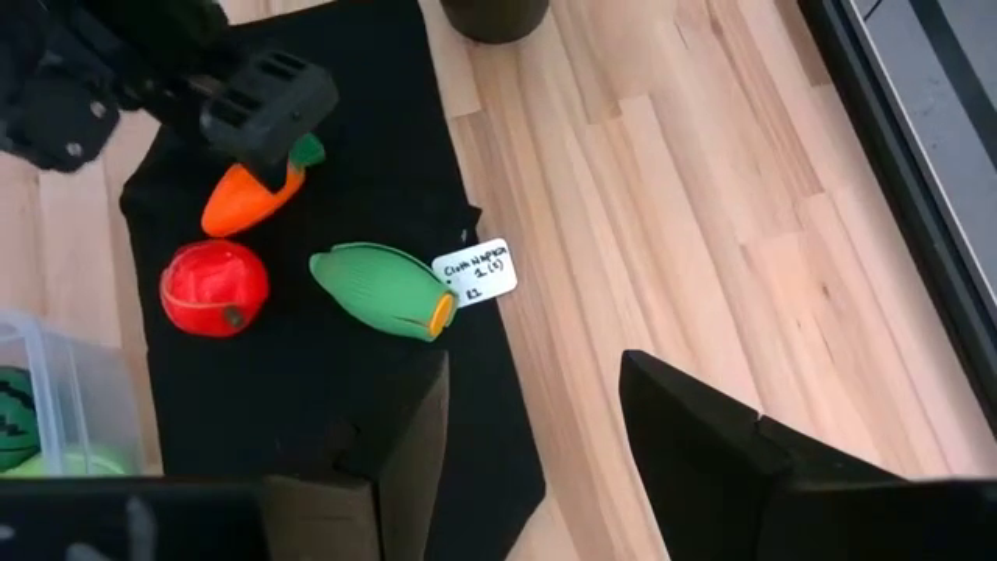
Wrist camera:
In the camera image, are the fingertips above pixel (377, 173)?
No.
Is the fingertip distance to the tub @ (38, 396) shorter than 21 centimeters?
No.
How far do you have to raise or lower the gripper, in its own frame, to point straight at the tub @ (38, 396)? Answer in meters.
Down by 0.085 meters.
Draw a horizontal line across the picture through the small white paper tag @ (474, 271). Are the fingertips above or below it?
Below.
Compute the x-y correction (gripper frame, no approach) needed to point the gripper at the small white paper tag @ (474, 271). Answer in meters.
Left by 0.023 meters / down by 0.052 meters.
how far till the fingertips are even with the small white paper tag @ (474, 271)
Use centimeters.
21.5 centimeters.
